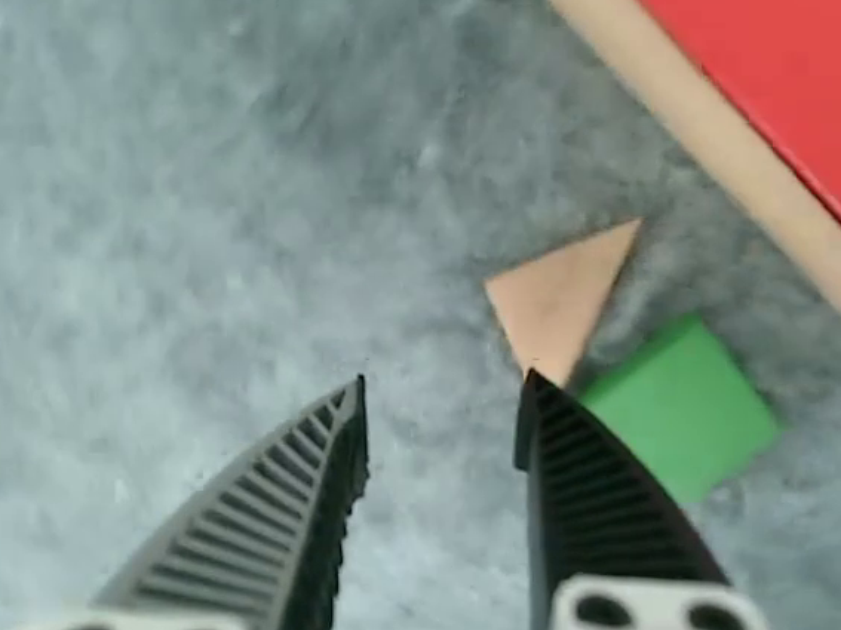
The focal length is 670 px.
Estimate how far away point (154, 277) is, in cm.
16.6
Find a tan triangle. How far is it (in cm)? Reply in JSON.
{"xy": [559, 303], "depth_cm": 15.4}
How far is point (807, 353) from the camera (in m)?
0.154
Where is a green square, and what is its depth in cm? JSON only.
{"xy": [681, 409], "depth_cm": 15.2}
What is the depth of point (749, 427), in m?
0.154
